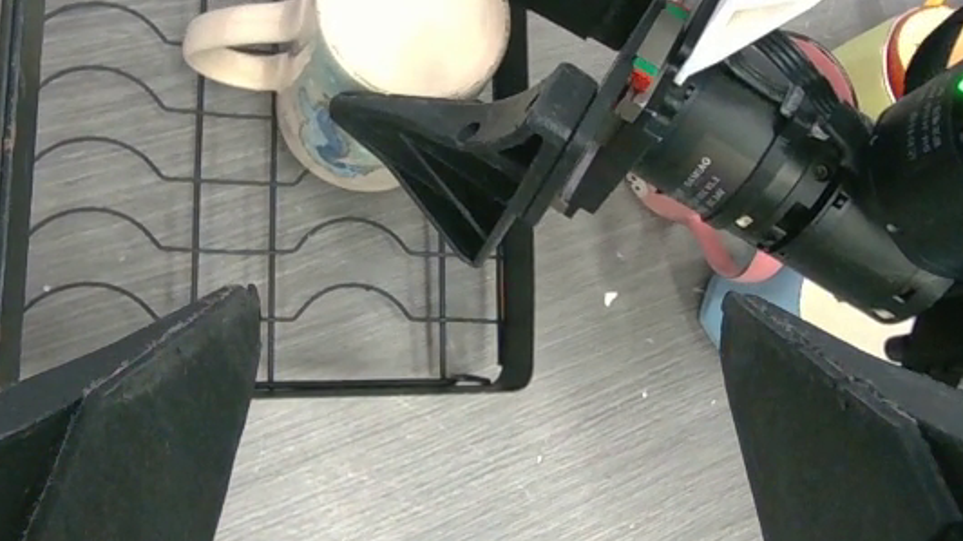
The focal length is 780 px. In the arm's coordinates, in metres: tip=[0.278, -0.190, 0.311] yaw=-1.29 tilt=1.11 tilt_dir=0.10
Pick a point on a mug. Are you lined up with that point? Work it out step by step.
Mug: at (397, 24)
Going straight down, the gripper lands at: (313, 354)
Error right in the picture ≈ 0.007 m
Error up in the picture ≈ 0.116 m
Picture right, in the arm's axes = (cos(yaw), sin(yaw)) = (cos(-1.29), sin(-1.29)) = (0.277, -0.961)
Picture up, in the arm's axes = (-sin(yaw), cos(yaw)) = (0.961, 0.277)
Move = error right × picture right + error up × picture up = 0.007 × (0.277, -0.961) + 0.116 × (0.961, 0.277) = (0.113, 0.025) m
Goal = tip + move = (0.278, -0.190) + (0.113, 0.025) = (0.391, -0.165) m
Length of the move = √(0.113² + 0.025²) = 0.116 m
Lined up (within 0.02 m)? 0.116 ≥ 0.02, so no
